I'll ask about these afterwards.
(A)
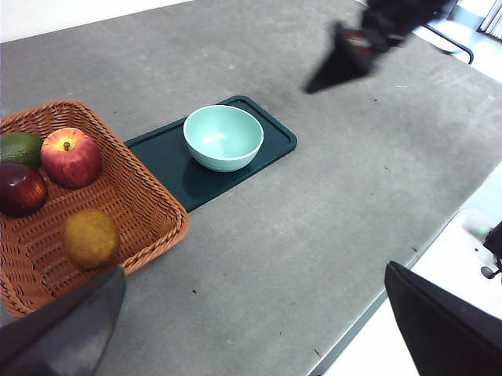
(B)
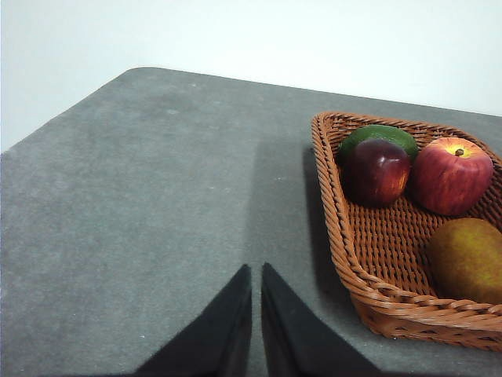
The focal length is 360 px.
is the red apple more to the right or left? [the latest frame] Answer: right
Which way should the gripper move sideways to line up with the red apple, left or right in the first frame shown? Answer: left
